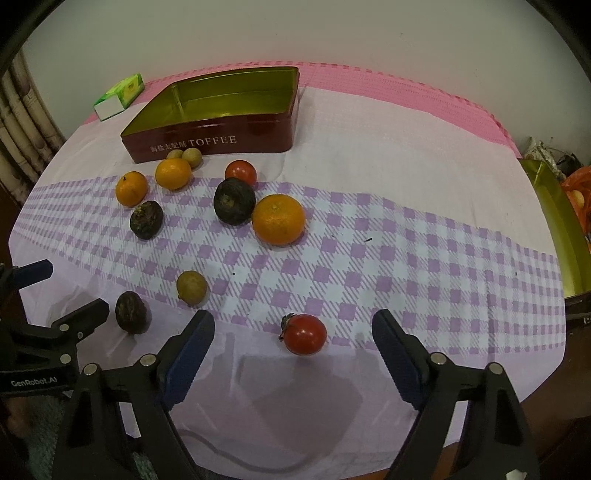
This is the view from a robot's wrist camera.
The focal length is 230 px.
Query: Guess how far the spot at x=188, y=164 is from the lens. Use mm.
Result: The camera is 213 millimetres from the spot at x=188, y=164.
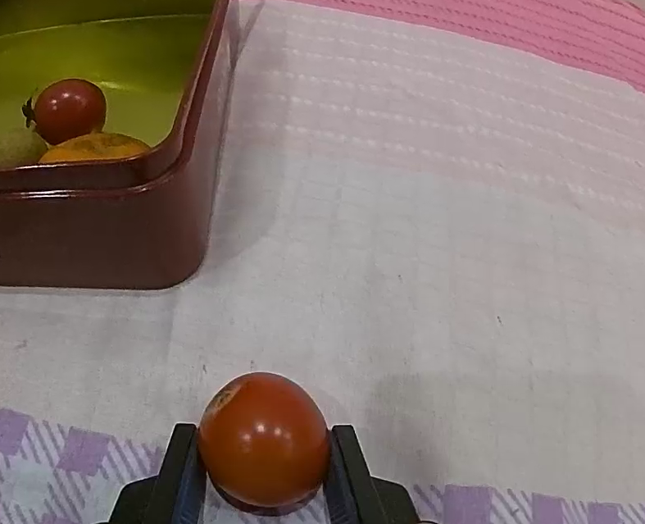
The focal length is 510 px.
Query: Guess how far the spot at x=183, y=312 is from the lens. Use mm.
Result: The camera is 144 millimetres from the spot at x=183, y=312.
